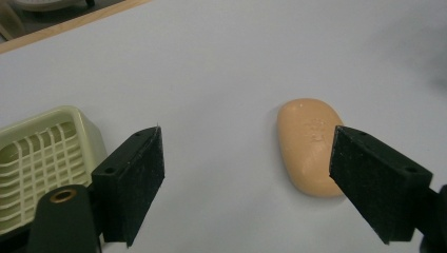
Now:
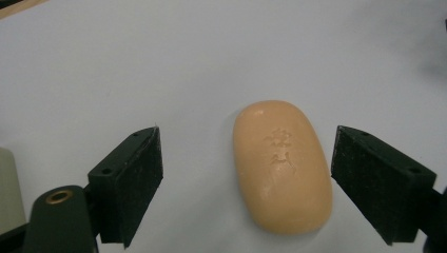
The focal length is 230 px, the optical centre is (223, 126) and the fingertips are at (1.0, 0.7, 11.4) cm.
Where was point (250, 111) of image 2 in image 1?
[291, 104]
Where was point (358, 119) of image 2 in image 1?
[377, 119]
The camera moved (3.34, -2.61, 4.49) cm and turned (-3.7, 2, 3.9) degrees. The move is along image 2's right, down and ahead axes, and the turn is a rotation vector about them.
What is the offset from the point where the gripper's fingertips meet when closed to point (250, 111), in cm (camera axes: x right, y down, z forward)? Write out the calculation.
Same point in image 1: (291, 104)
Lens distortion: small
Corrected for the turn = (291, 104) rotated by (3.7, -2, -3.9) degrees = (281, 85)
Shift in x = 281 - 250 = 31 px
Pixels from centre = 281 - 223 = 58 px
Depth = (focal length * move right - pixels from centre * move ahead) / shift = (230 * 3.34 - 58 * 4.49) / 31 = (768.2 - 260.42) / 31 = 507.78 / 31 = 16.4 cm
Right of the camera = (x - centre x) * depth / focal length = (250 - 223) * 16.4 / 230 = 1.9 cm
Down from the camera = (y - centre y) * depth / focal length = (111 - 126) * 16.4 / 230 = -1.1 cm
Offset = (right, down, depth) - fingertips = (1.9, -1.1, 16.4) - (1.0, 0.7, 11.4) = (0.9, -1.8, 5.0) cm
Would closing now pinch that exact spot? no
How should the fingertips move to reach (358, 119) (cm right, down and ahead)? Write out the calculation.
Same point in image 1: (377, 119)
Lens distortion: small
Corrected for the turn = (377, 119) rotated by (3.7, -2, -3.9) degrees = (365, 94)
Shift in y = 94 - 119 = -25 px
Pixels from centre = 94 - 126 = -32 px
Depth = (focal length * move down - pixels from centre * move ahead) / shift = (230 * (-2.61) - (-32) * 4.49) / (-25) = (-600.3 - (-143.68)) / (-25) = -456.62 / (-25) = 18.3 cm
Right of the camera = (x - centre x) * depth / focal length = (358 - 223) * 18.3 / 230 = 10.7 cm
Down from the camera = (y - centre y) * depth / focal length = (119 - 126) * 18.3 / 230 = -0.6 cm
Offset = (right, down, depth) - fingertips = (10.7, -0.6, 18.3) - (1.0, 0.7, 11.4) = (9.7, -1.3, 6.9) cm
Would closing now pinch that exact spot? no
